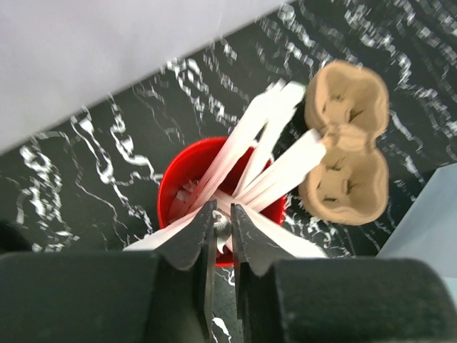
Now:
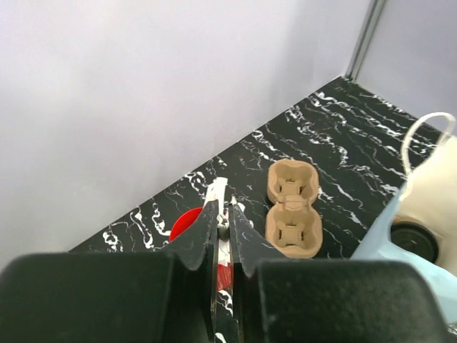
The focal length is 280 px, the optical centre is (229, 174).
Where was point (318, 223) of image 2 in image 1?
[383, 175]
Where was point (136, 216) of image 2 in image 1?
[83, 125]
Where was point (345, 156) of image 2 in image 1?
[407, 72]
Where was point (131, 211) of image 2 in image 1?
[73, 114]
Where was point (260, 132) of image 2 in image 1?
[291, 10]
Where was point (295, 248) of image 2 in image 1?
[347, 211]
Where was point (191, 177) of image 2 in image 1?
[177, 69]
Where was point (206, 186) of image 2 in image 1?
[203, 89]
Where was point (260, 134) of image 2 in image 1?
[291, 15]
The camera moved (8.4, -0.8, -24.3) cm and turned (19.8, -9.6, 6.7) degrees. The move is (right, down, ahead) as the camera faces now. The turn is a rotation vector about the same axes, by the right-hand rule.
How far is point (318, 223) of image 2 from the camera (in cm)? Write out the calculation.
Match in image 1: (383, 175)
Lens distortion: small
Without the rotation = (383, 175) rotated by (-19.8, 9.6, -6.7) degrees = (468, 257)
Parallax in x = 468 - 318 = 150 px
Pixels from centre = 468 - 229 = 239 px
Depth = (focal length * move right - pixels from centre * move ahead) / parallax = (280 * 8.4 - 239 * (-24.3)) / 150 = (2352 - (-5807.7)) / 150 = 8159.7 / 150 = 54.4 cm
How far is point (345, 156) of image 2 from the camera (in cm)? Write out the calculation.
Match in image 1: (407, 72)
Lens distortion: small
Without the rotation = (407, 72) rotated by (-19.8, 9.6, -6.7) degrees = (454, 144)
Parallax in x = 454 - 345 = 109 px
Pixels from centre = 454 - 229 = 225 px
Depth = (focal length * move right - pixels from centre * move ahead) / parallax = (280 * 8.4 - 225 * (-24.3)) / 109 = (2352 - (-5467.5)) / 109 = 7819.5 / 109 = 71.7 cm
